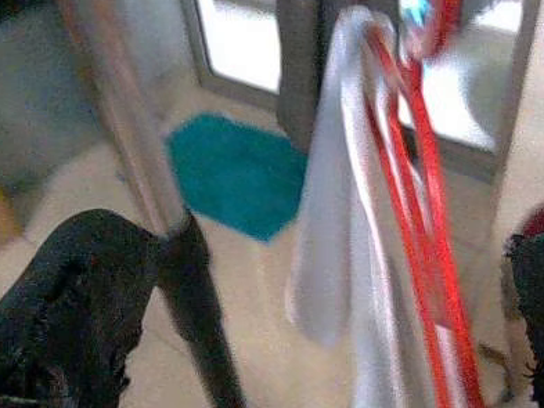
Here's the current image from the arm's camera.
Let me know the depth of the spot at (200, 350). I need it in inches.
11.6 inches
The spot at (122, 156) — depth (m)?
0.205 meters
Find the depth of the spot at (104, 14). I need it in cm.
16.7 centimeters
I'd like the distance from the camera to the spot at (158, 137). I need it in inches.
8.1 inches
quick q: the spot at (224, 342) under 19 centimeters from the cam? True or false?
false
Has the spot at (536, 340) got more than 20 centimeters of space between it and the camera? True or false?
false
